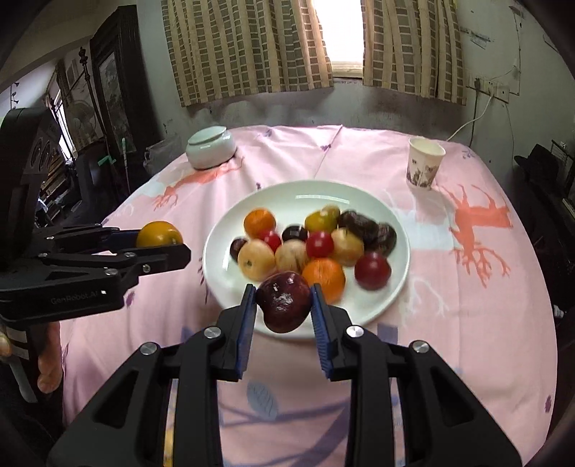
Give me the range from the camera to the spot at pixel (274, 58).
=> about 72.3 cm
In this image, is the spot at pixel (150, 282) over 39 cm away from the camera? True or false?
=> false
Where along the depth axis is the spot at pixel (212, 258), counting from the camera?
=> about 26.8 cm
what is distance of the spot at pixel (257, 89) to the camera
=> about 90.4 cm
Estimate the true distance between the spot at pixel (345, 179) and the spot at pixel (212, 258).
=> about 28.1 cm
So how far away from us is the spot at pixel (360, 227) in this picture?
=> about 23.6 cm
How far away does the spot at pixel (345, 179) sit from the point where this was shot?
=> about 40.2 cm
Does the gap between the lens and the spot at pixel (184, 354) exceed 10 cm? True or false?
=> false
